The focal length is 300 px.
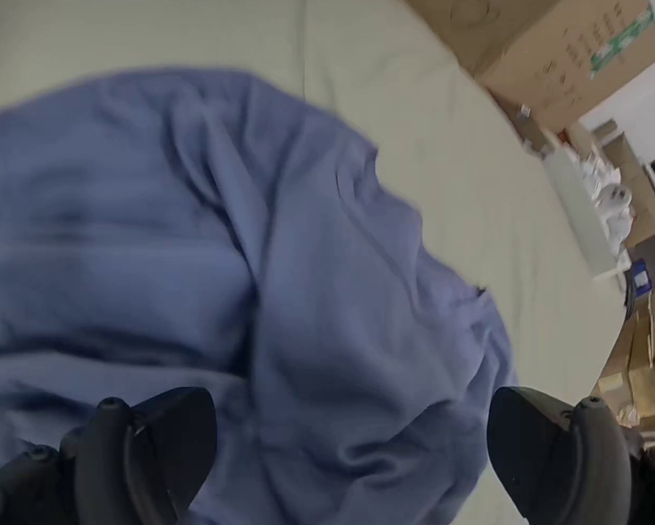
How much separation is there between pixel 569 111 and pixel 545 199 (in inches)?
19.56

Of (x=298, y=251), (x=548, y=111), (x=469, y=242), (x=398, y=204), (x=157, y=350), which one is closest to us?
(x=157, y=350)

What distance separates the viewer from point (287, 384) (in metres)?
0.146

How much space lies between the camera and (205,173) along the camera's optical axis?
17.2cm

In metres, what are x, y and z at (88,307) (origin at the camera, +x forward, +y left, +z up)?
(0.119, 0.119, -0.022)

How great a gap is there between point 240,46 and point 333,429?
31.7 cm

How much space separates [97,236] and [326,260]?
129 mm

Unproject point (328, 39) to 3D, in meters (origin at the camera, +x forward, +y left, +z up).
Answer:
(0.302, 0.004, 0.270)

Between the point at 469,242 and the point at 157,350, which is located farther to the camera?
the point at 469,242

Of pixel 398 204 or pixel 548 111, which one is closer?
pixel 398 204

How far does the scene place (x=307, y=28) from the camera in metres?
0.294

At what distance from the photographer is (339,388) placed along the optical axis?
14.6cm

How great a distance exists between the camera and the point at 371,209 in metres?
0.210

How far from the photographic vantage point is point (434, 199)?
27.1 centimetres

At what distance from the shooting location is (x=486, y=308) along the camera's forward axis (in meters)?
0.234

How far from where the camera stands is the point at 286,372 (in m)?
0.147

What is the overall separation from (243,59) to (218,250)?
0.637 feet

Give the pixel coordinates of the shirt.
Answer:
[282,264]
